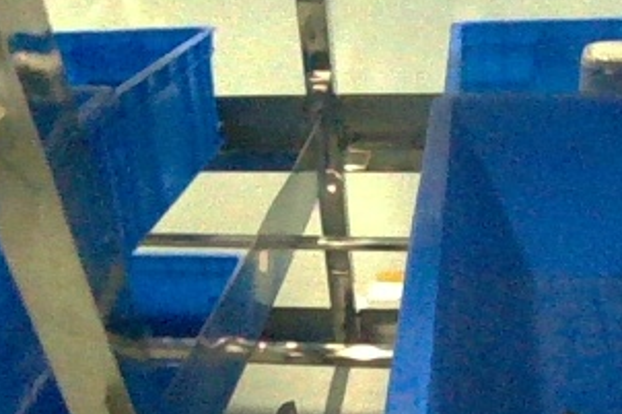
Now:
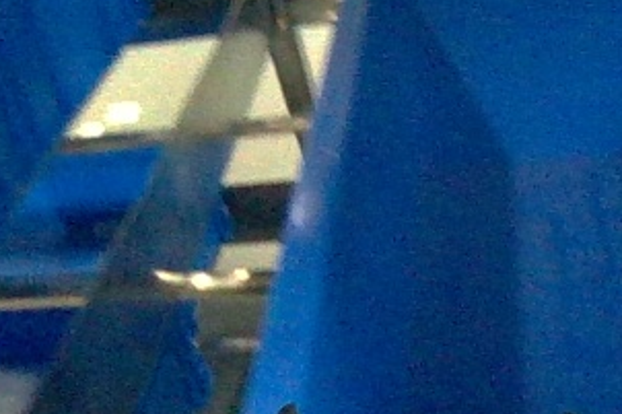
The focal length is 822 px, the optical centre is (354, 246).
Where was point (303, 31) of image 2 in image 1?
[346, 176]
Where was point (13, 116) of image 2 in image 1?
[128, 202]
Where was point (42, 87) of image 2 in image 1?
[147, 188]
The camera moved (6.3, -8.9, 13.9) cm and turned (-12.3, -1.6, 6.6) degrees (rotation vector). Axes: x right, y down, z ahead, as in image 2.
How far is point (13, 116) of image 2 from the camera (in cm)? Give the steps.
In image 1: (128, 202)
Lens distortion: small
With the camera's turn undone = (128, 202) rotated by (12.3, 1.6, -6.6) degrees = (132, 48)
Parallax in x = 132 - 13 = 119 px
Pixels from centre = 132 - 354 = -222 px
Depth = (focal length × move right - pixels from centre × move ahead) / parallax = (822 × 6.3 - (-222) × 13.9) / 119 = (5178.6 - (-3085.8)) / 119 = 8264.4 / 119 = 69.4 cm
